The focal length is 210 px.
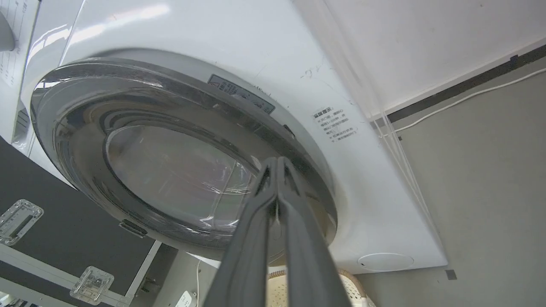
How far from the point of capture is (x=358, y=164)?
25.7 cm

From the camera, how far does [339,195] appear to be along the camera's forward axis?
0.306m

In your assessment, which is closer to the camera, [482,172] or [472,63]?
[482,172]

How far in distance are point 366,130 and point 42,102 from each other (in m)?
0.353

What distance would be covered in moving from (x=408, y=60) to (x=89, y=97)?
2.559 feet

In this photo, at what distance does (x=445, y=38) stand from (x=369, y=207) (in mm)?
603

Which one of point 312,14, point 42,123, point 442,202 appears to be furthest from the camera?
point 442,202

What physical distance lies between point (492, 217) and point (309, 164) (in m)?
0.529

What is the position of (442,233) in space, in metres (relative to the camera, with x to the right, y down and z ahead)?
(0.410, 0.200, 0.484)

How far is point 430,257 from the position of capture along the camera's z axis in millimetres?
390

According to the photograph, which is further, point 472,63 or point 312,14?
point 472,63

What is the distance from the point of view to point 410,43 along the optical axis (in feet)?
1.982

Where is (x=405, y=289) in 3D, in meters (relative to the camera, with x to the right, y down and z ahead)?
(0.305, 0.318, 0.460)

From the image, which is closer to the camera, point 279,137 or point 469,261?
point 279,137

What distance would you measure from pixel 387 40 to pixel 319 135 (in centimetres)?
56.7

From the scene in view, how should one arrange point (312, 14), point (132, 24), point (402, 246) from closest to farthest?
point (312, 14), point (132, 24), point (402, 246)

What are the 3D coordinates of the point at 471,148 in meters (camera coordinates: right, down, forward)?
(0.562, -0.007, 0.564)

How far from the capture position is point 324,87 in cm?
19.9

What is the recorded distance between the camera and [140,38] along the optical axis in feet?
0.666

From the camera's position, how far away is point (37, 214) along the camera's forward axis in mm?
701

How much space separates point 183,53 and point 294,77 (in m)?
0.112

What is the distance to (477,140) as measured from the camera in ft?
1.850

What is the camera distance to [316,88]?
0.661 ft
